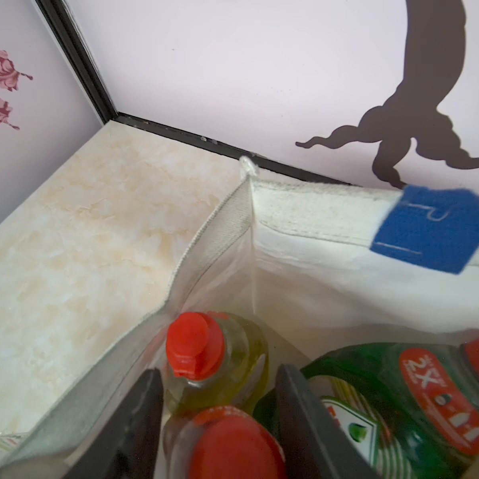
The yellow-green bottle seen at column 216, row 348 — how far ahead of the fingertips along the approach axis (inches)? Approx. 1.1 in.
